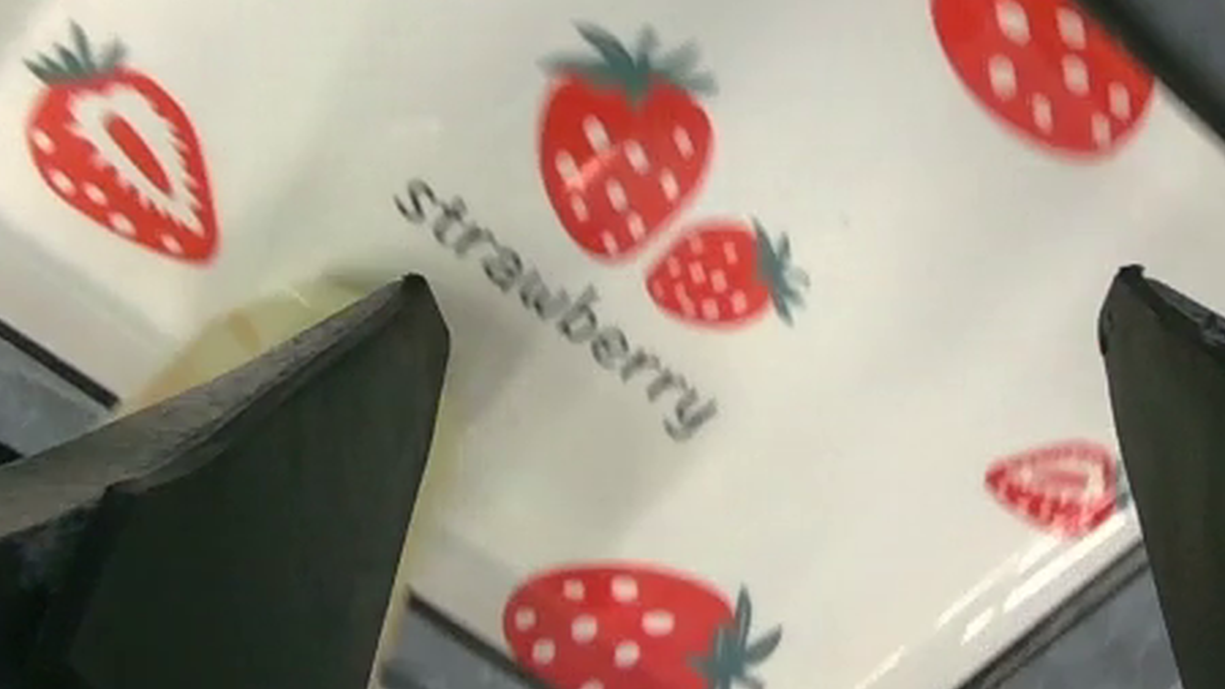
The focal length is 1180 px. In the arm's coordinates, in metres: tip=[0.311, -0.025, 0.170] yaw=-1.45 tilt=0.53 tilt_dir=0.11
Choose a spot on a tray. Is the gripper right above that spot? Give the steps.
Tray: at (771, 437)
Going straight down, the gripper lands at: (774, 15)
Error right in the image ≈ -0.001 m
Error up in the image ≈ -0.127 m
Image right, in the arm's axes = (cos(yaw), sin(yaw)) = (cos(-1.45), sin(-1.45)) = (0.121, -0.993)
Image up, in the arm's axes = (-sin(yaw), cos(yaw)) = (0.993, 0.121)
Move = error right × image right + error up × image up = -0.001 × (0.121, -0.993) + (-0.127) × (0.993, 0.121) = (-0.126, -0.014) m
Target = tip + move = (0.311, -0.025) + (-0.126, -0.014) = (0.185, -0.039) m
Length of the move = √((-0.126)² + (-0.014)²) = 0.127 m
Lined up (within 0.02 m)? 0.127 ≥ 0.02, so no
